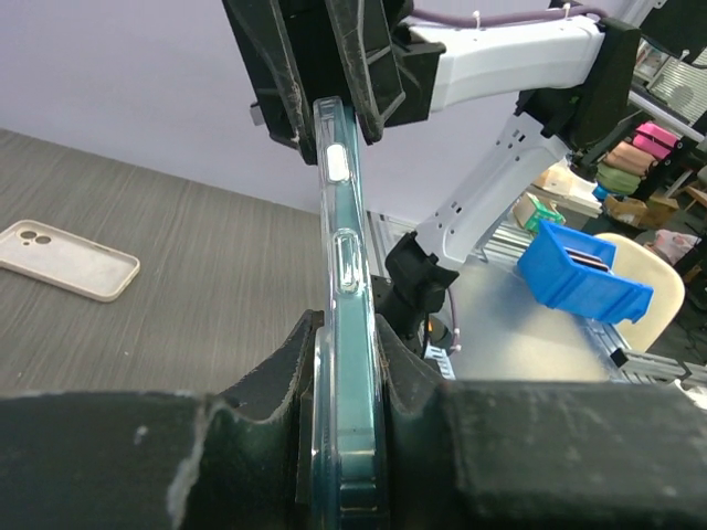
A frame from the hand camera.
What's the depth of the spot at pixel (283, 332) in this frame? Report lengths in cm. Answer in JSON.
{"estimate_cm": 55.7}
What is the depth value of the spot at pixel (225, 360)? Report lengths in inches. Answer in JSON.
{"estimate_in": 19.5}
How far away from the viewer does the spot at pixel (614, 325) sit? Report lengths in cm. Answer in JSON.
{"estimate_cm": 92.4}
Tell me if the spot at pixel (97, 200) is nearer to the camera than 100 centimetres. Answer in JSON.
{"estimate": true}
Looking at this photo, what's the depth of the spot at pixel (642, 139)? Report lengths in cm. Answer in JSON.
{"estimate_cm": 405.7}
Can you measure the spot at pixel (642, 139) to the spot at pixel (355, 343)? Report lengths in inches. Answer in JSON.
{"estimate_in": 195.6}
